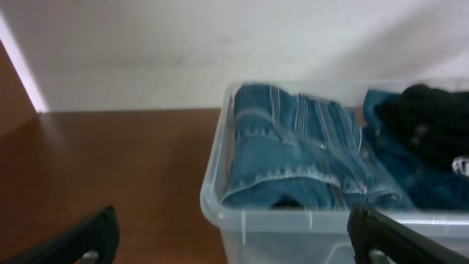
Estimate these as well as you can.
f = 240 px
Q1. How far must the arm move sideways so the gripper is aligned with the blue cloth located at x=300, y=163? Use meters. No need to be exact.
A1. 0.06m to the right

Q2. How far must the arm move sideways so the gripper is aligned with the black garment located at x=423, y=116? Use meters. No need to be exact.
A2. 0.24m to the right

Q3. Along the tool's pointing axis, how far past the tip is the container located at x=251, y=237? Use meters. No need to be exact.
A3. 0.06m

Q4. What is the forward (approach-axis) distance from the jaw tips to the blue cloth located at x=300, y=163? Use meters. No need to be exact.
A4. 0.10m

Q5. Determine the axial distance between the fingertips and the black garment located at x=423, y=116. Use meters. No need to be exact.
A5. 0.21m

Q6. Horizontal and vertical move so the jaws point at the container? Use meters. No need to be exact.
A6. 0.01m to the right, 0.08m down

